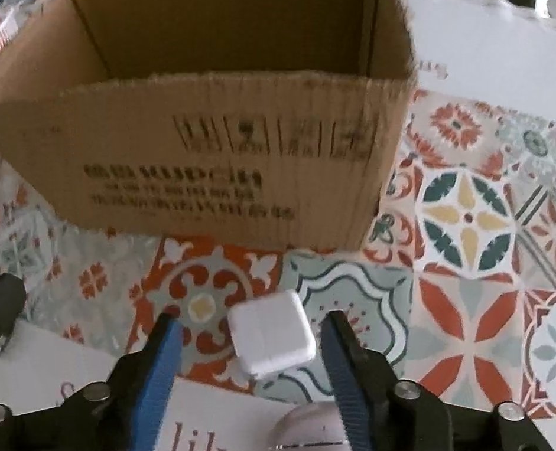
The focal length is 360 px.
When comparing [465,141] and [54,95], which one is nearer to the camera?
[54,95]

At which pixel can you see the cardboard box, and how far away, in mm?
[201,151], 160 mm

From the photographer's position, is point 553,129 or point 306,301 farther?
point 553,129

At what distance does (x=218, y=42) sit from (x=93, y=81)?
11.6 cm

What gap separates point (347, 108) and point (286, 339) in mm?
129

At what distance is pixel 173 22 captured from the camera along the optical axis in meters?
0.24

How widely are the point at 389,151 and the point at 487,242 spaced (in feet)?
0.51

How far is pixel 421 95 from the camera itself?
0.32 m

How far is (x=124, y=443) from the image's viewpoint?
0.06 meters

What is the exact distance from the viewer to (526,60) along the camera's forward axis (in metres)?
0.35

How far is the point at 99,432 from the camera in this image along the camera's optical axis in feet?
0.20

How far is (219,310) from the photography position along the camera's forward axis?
0.773ft

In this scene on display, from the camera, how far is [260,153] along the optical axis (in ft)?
0.52

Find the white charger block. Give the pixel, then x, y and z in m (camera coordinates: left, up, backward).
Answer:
[271, 342], at (0.003, -0.065, -0.196)

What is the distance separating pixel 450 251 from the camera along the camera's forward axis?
24.5cm

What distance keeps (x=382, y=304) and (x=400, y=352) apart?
0.04 metres

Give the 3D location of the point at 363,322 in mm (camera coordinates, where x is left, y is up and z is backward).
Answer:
(-56, -62, -226)

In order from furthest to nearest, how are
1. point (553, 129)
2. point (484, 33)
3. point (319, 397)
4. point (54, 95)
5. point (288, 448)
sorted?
point (484, 33), point (553, 129), point (319, 397), point (288, 448), point (54, 95)

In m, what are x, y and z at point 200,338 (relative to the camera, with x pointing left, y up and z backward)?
(0.050, -0.074, -0.228)
